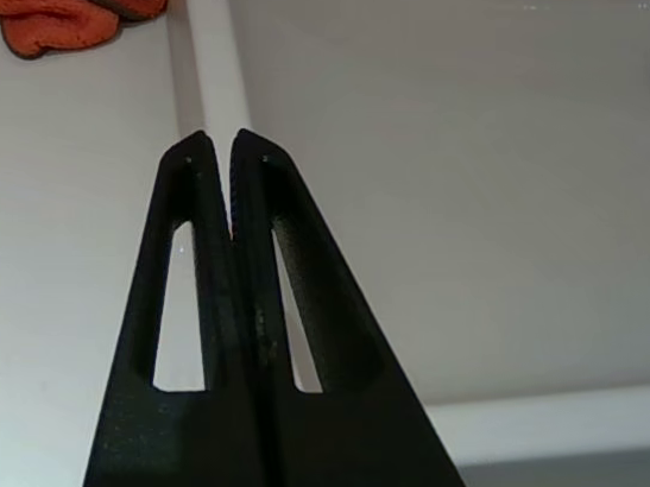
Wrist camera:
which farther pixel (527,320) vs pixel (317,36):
pixel (317,36)
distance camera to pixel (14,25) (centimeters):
32.9
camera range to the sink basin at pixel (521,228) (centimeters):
36.8
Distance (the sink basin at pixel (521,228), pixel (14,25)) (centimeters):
24.7
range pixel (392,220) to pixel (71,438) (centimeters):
17.4
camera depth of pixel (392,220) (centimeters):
35.4
